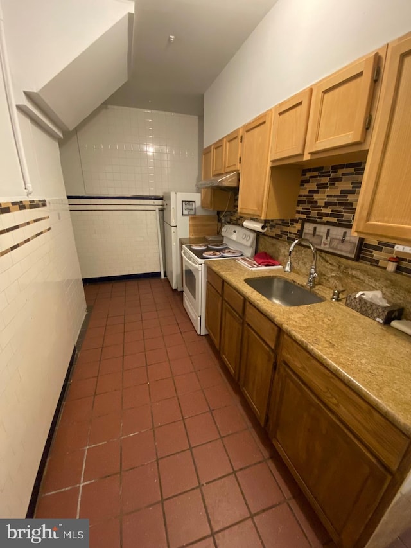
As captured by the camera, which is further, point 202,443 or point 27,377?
point 202,443

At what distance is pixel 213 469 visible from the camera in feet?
4.11

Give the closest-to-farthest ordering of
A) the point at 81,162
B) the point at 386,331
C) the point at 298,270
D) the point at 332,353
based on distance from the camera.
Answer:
the point at 332,353, the point at 386,331, the point at 298,270, the point at 81,162

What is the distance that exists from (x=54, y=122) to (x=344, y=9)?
2328 millimetres

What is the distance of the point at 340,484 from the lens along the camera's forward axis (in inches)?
33.8

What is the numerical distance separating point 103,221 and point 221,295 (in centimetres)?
271

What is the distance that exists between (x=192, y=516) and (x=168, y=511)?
4.7 inches

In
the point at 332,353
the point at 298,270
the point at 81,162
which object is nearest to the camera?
the point at 332,353

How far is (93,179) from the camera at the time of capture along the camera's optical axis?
11.2 ft

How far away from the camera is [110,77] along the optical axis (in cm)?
206

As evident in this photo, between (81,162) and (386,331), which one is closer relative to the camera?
(386,331)

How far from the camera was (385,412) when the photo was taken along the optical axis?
0.67 m

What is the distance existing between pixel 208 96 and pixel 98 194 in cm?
211

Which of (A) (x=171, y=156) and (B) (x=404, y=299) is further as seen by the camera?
(A) (x=171, y=156)

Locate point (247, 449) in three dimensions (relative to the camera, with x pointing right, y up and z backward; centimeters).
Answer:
(26, -109, -136)

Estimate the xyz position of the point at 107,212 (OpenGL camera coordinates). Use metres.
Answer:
(-1.60, 0.99, -3.58)

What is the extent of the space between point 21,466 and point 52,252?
140cm

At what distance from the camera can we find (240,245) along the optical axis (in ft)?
8.06

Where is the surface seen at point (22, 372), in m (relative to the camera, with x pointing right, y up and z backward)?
(-0.92, -0.50, -1.11)

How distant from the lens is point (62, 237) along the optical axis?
2.16 metres

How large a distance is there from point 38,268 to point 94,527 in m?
1.41

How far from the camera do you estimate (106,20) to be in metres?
1.48

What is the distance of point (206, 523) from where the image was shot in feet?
3.44
